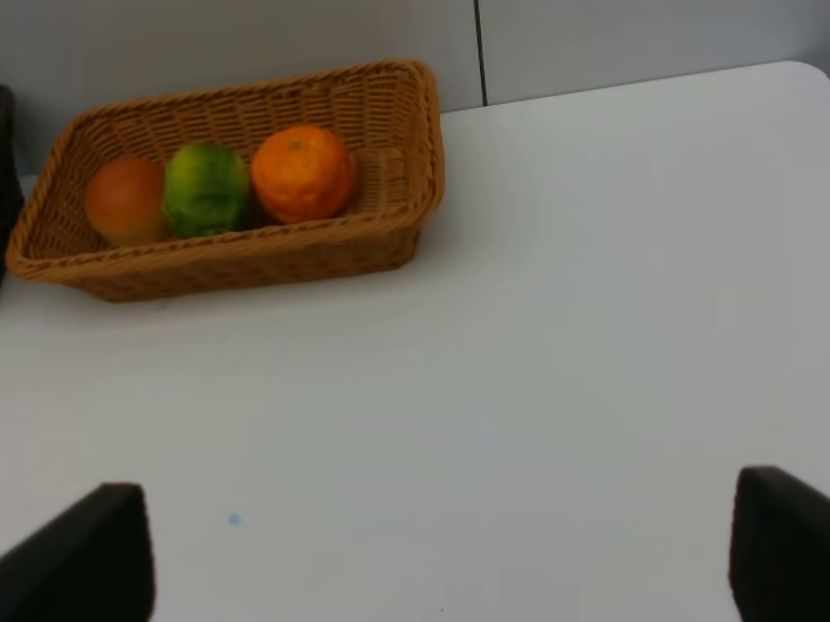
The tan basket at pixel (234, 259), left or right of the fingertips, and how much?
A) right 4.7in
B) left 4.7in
B)
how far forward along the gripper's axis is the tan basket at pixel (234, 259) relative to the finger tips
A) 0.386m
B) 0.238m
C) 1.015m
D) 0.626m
A)
